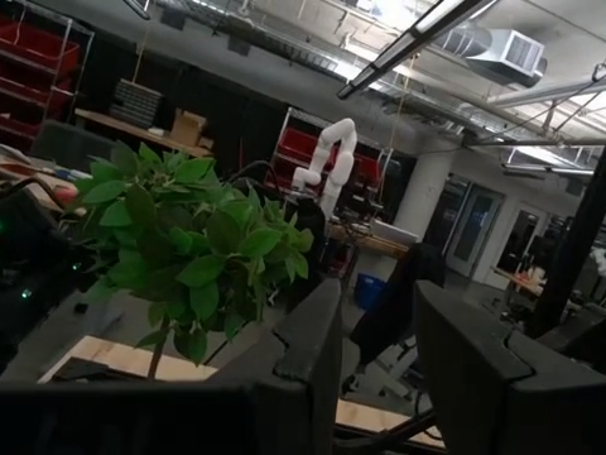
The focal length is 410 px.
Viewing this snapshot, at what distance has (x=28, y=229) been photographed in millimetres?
470

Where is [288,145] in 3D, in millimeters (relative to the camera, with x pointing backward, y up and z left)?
(-4538, 893, 148)

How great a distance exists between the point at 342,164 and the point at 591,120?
144.88 inches

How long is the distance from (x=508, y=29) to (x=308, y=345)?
4.169 meters

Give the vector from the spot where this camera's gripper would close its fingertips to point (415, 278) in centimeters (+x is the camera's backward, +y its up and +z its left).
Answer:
(-207.5, -25.9, -59.8)

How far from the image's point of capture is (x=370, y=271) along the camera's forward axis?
3.895 meters

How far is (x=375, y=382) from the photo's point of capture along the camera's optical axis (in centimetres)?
254.8

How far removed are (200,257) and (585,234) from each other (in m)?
0.636

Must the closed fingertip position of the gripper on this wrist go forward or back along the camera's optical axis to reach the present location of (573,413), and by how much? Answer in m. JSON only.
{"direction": "back", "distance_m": 0.067}

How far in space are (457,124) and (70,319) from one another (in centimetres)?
472.2

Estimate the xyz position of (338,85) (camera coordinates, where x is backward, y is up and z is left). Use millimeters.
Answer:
(-5174, 1799, -465)

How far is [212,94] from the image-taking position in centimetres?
478.5

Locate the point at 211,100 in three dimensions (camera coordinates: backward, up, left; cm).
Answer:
(-478.1, 144.5, 102.9)

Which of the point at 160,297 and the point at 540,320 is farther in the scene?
the point at 540,320

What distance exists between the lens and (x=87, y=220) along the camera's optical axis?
362mm

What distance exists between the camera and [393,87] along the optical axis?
498.9 centimetres

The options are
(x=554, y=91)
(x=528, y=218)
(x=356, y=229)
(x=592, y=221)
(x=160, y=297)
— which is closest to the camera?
(x=160, y=297)

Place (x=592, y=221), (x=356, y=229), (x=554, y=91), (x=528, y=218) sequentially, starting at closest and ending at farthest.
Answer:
(x=592, y=221)
(x=356, y=229)
(x=554, y=91)
(x=528, y=218)

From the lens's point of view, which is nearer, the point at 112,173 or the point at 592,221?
the point at 112,173

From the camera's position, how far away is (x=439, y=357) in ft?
0.266

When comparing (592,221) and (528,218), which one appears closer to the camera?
(592,221)

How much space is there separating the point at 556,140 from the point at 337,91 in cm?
271.2

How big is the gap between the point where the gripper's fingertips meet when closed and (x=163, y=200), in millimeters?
284

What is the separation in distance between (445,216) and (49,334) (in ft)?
14.584

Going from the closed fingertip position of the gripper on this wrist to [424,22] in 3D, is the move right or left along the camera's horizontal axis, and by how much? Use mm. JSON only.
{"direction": "right", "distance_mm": 814}

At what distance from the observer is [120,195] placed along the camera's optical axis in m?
0.350

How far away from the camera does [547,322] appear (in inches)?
26.47
